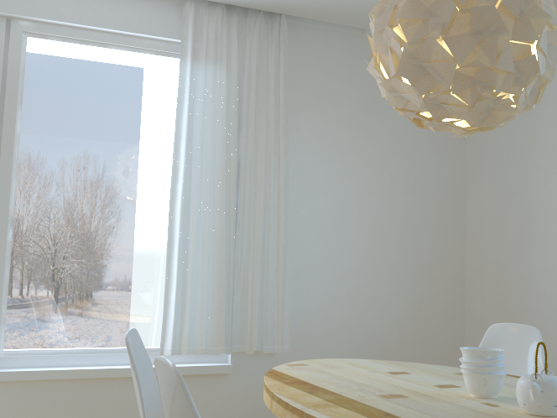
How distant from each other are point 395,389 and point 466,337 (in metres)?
2.68

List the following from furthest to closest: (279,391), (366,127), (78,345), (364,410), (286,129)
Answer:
1. (366,127)
2. (286,129)
3. (78,345)
4. (279,391)
5. (364,410)

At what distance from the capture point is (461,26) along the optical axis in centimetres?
217

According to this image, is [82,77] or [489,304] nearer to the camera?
[82,77]

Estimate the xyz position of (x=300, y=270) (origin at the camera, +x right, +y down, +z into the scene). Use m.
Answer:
(0.14, 0.39, 4.68)

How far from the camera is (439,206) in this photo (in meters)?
5.11

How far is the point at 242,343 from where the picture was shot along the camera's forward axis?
4.41 meters

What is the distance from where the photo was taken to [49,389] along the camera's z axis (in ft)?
13.4

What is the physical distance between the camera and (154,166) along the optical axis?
14.6 ft

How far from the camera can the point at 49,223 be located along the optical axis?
166 inches

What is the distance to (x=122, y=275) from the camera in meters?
4.35

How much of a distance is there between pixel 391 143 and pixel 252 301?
1.45m

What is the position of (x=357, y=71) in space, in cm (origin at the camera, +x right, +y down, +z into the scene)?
(53, -92, 492)

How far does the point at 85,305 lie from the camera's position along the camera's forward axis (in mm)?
4264

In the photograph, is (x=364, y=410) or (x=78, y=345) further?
(x=78, y=345)

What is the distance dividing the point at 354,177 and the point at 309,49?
0.89 metres

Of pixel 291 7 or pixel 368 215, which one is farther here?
pixel 368 215

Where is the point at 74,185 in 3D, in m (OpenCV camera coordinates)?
(-1.16, -0.13, 4.27)

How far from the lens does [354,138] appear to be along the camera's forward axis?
4878 millimetres

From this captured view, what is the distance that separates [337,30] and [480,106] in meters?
2.77

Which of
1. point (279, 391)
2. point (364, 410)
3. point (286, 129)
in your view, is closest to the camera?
point (364, 410)

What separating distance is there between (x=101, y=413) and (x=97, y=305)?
1.92 ft

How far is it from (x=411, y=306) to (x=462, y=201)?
84 centimetres
